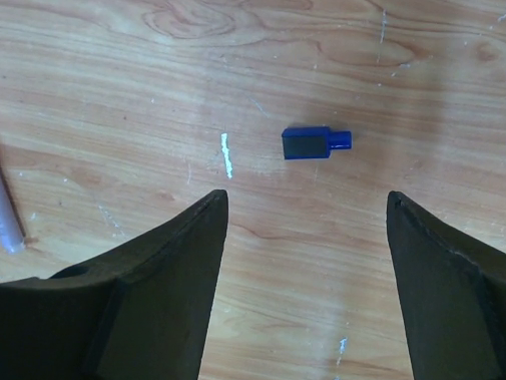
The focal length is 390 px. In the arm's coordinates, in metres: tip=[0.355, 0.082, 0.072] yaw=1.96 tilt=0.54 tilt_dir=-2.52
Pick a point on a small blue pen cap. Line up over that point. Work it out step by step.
Small blue pen cap: at (305, 142)
Spot straight below the gripper: (308, 158)
Error right in the picture ~ -0.002 m
Error up in the picture ~ 0.008 m
Picture right, in the arm's axes = (cos(yaw), sin(yaw)) = (cos(1.96), sin(1.96)) = (-0.379, 0.925)
Picture up, in the arm's axes = (-sin(yaw), cos(yaw)) = (-0.925, -0.379)
Move = error right * picture right + error up * picture up = -0.002 * (-0.379, 0.925) + 0.008 * (-0.925, -0.379) = (-0.007, -0.005) m
Target = tip + move = (0.355, 0.082) + (-0.007, -0.005) = (0.348, 0.077) m
Distance to move = sqrt((-0.007)**2 + (-0.005)**2) = 0.009 m
Already lined up (within 0.02 m)? 0.009 < 0.02, so yes
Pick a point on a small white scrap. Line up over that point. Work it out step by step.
Small white scrap: at (224, 135)
Spot straight below the gripper: (308, 158)
Error right in the picture ~ -0.046 m
Error up in the picture ~ 0.006 m
Picture right, in the arm's axes = (cos(yaw), sin(yaw)) = (cos(1.96), sin(1.96)) = (-0.379, 0.925)
Picture up, in the arm's axes = (-sin(yaw), cos(yaw)) = (-0.925, -0.379)
Move = error right * picture right + error up * picture up = -0.046 * (-0.379, 0.925) + 0.006 * (-0.925, -0.379) = (0.012, -0.045) m
Target = tip + move = (0.355, 0.082) + (0.012, -0.045) = (0.367, 0.037) m
Distance to move = sqrt(0.012**2 + (-0.045)**2) = 0.047 m
Already lined up (within 0.02 m)? 0.047 >= 0.02, so no
